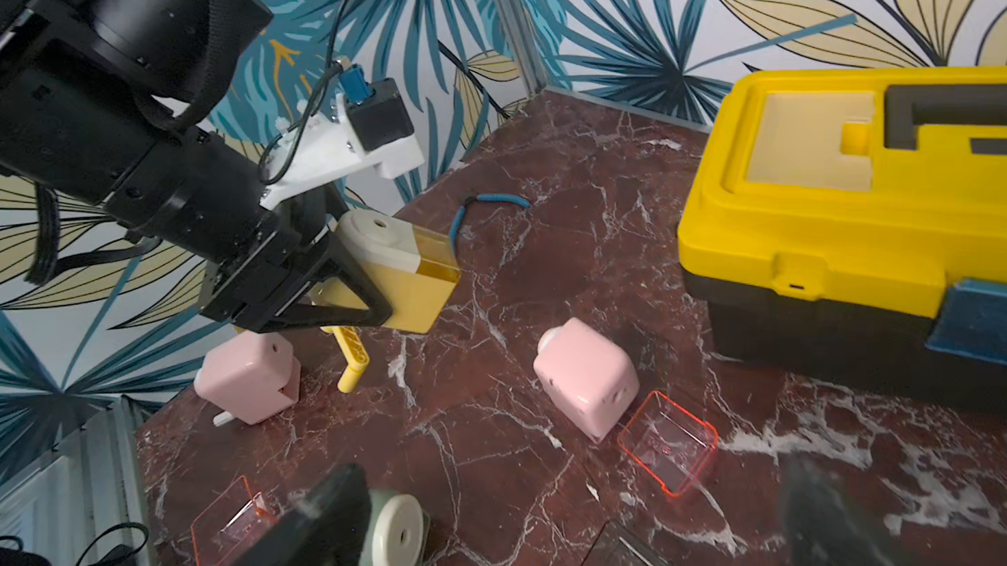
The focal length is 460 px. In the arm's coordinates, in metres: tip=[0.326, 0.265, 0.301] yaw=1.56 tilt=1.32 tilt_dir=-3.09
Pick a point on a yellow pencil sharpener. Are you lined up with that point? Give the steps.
Yellow pencil sharpener: pixel (399, 270)
Spot straight below the gripper: below the image
Gap right in the image: about -0.147 m
Gap up in the image: about 0.177 m
Image right, in the arm's axes = (cos(yaw), sin(yaw)) = (cos(1.56), sin(1.56)) = (0.011, 1.000)
Image up, in the arm's axes = (-sin(yaw), cos(yaw)) = (-1.000, 0.011)
Move = gap right * image right + gap up * image up = -0.147 * (0.011, 1.000) + 0.177 * (-1.000, 0.011) = (-0.179, -0.145) m
Target = tip + move = (0.326, 0.265) + (-0.179, -0.145) = (0.147, 0.120) m
Length of the move = sqrt((-0.179)^2 + (-0.145)^2) = 0.230 m
Lined up (within 0.02 m)? 0.230 >= 0.02, so no
